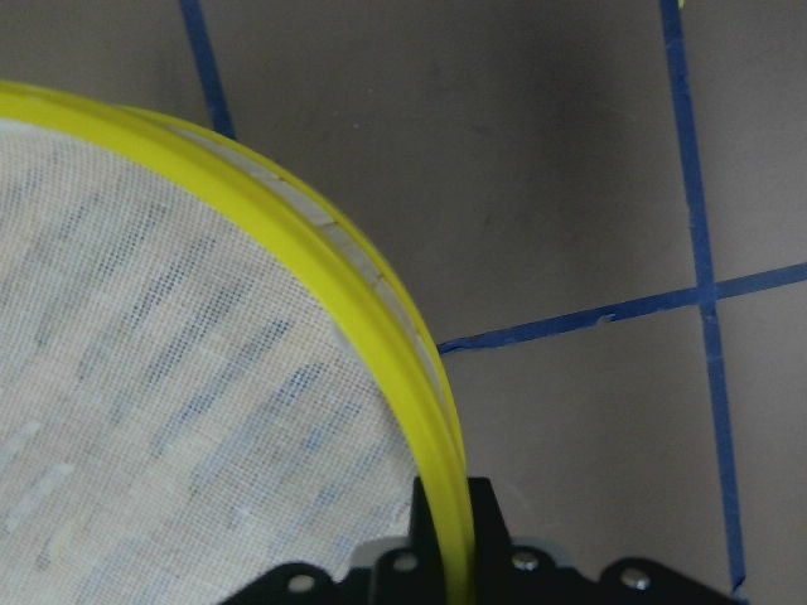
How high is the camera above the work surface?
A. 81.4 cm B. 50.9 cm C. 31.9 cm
C. 31.9 cm
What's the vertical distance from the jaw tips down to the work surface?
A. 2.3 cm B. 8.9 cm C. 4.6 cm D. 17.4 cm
D. 17.4 cm
